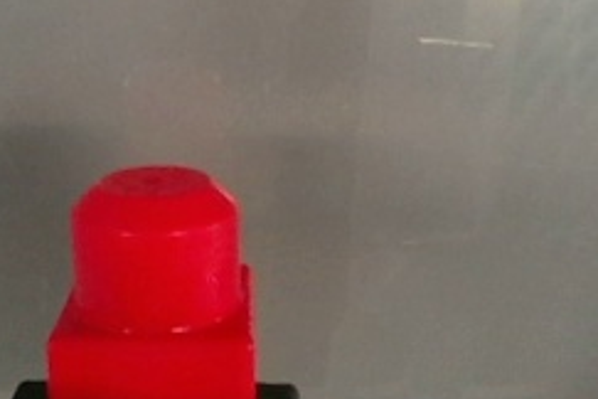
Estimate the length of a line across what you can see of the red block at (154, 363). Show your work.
Physical size ≈ 3.1 cm
Endpoints: (47, 363), (254, 363)
Size in the image = 254 − 47 = 207 px
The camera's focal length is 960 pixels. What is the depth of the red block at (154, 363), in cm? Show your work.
Distance = focal length × physical size ÷ size in the image = 960 × 3.1 ÷ 207 = 14.4 cm
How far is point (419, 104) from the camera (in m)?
0.208
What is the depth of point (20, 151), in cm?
20.8
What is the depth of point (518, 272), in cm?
21.7
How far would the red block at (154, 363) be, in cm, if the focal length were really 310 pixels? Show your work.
Distance = focal length × physical size ÷ size in the image = 310 × 3.1 ÷ 207 = 4.6 cm
